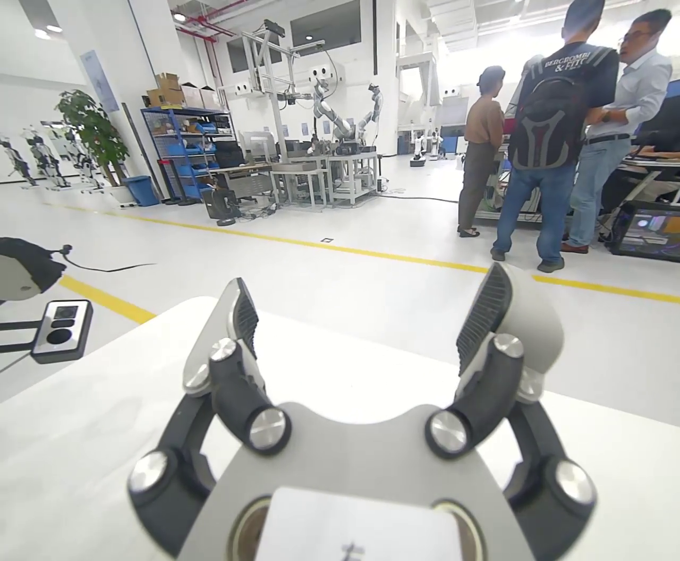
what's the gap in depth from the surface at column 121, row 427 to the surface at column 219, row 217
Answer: About 3.19 m.
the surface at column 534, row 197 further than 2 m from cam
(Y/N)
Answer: Y.
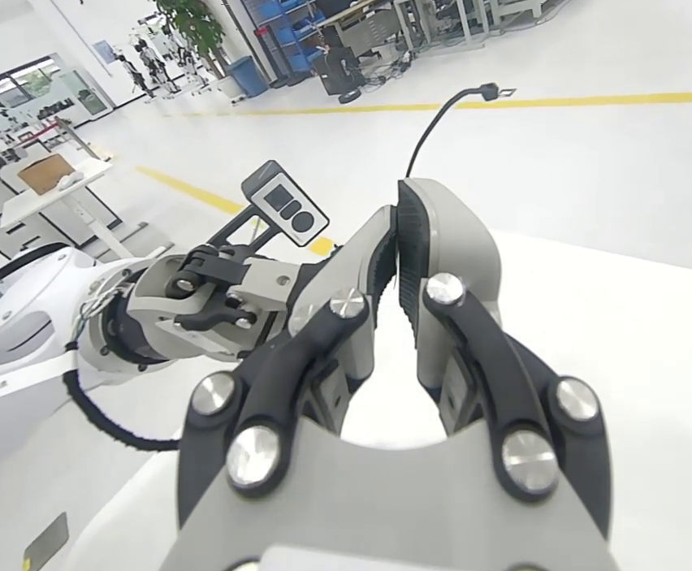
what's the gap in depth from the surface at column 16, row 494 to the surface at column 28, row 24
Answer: About 3.23 m.
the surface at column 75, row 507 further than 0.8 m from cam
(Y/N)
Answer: Y.
